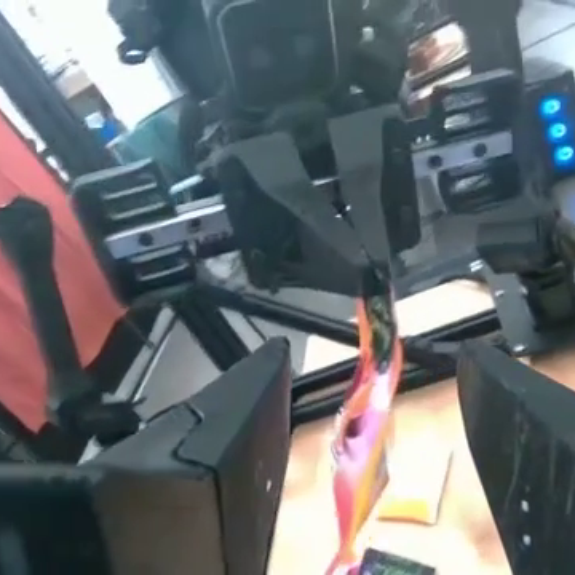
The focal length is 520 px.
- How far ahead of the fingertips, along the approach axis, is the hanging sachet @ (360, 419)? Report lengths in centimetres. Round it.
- About 3 centimetres
